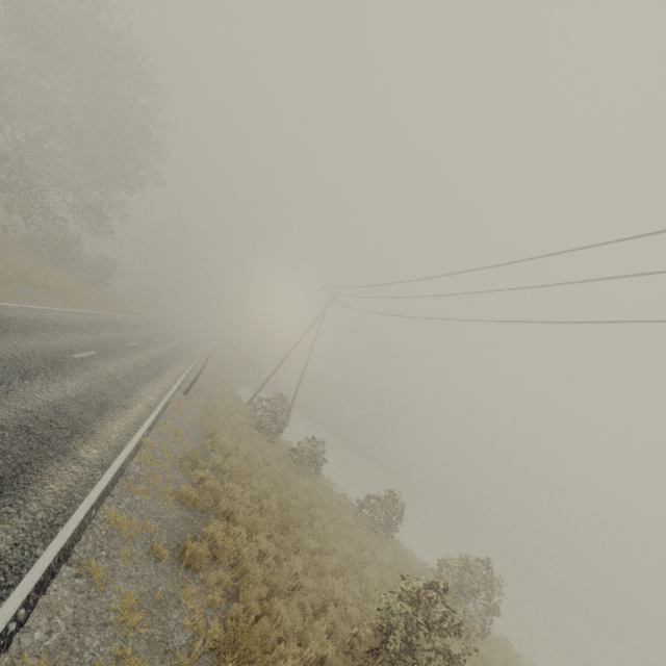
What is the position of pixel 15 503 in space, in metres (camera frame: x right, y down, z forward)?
(-5.21, 2.79, 5.46)

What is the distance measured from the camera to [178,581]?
6.47 metres

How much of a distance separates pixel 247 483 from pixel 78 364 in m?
7.63

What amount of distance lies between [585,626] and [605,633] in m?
10.3

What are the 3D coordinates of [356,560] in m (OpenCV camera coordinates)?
(0.82, 7.94, 11.63)

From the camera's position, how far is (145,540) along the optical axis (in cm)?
688

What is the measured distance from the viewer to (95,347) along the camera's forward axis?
15.5m

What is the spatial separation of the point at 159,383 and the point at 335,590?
12814mm

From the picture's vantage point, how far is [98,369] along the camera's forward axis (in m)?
13.1

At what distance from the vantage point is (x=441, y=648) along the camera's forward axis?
741 centimetres

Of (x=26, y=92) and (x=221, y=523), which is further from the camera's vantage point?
(x=26, y=92)

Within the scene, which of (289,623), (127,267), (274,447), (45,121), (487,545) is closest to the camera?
(289,623)

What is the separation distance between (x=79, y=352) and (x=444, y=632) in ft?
50.9

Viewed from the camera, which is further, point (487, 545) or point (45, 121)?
point (487, 545)

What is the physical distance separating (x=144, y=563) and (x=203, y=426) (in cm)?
1014

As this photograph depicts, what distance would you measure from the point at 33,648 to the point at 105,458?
4728 millimetres

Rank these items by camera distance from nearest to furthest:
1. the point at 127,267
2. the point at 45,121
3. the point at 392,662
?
the point at 392,662 → the point at 45,121 → the point at 127,267

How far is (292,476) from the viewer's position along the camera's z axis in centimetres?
1656

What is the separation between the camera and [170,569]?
21.6 feet

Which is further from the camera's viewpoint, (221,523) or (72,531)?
(221,523)

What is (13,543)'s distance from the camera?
4.86m

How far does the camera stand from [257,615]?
7.25 m
